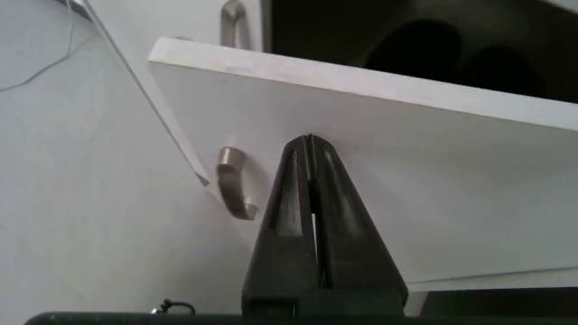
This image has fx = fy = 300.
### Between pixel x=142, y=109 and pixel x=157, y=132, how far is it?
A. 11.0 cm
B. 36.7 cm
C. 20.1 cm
A. 11.0 cm

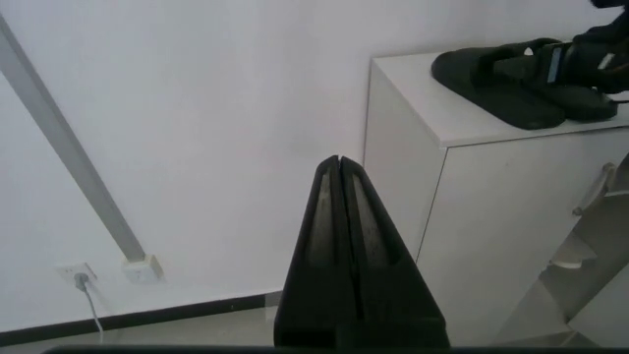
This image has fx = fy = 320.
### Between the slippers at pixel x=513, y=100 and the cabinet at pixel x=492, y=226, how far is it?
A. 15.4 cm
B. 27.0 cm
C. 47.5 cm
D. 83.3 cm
A. 15.4 cm

